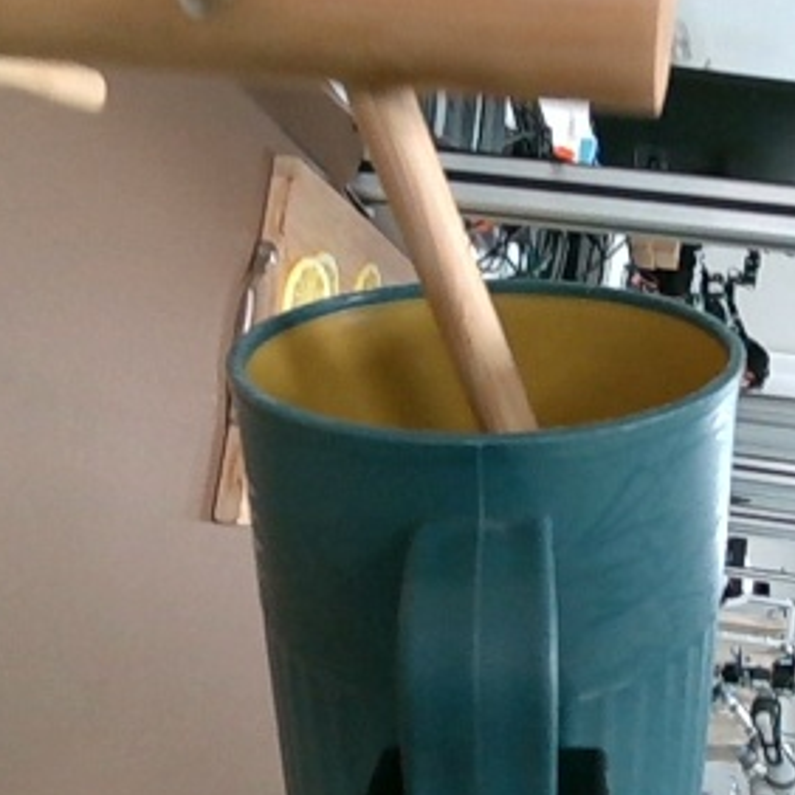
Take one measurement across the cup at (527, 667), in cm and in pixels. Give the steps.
Actual size ~ 6.6 cm
Edge pixels: (275, 680), (712, 658)
Apparent size = sqrt((712 - 275)**2 + (680 - 658)**2) = 438 px
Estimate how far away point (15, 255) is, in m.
0.464
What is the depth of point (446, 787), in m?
0.124
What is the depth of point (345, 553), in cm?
14.4
